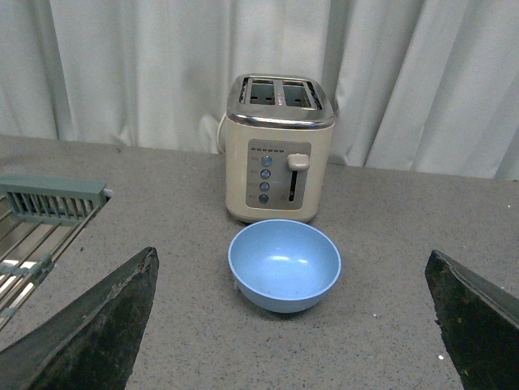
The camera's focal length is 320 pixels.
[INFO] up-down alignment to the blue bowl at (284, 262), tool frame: 9.1 in down
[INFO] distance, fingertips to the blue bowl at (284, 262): 13.9 in
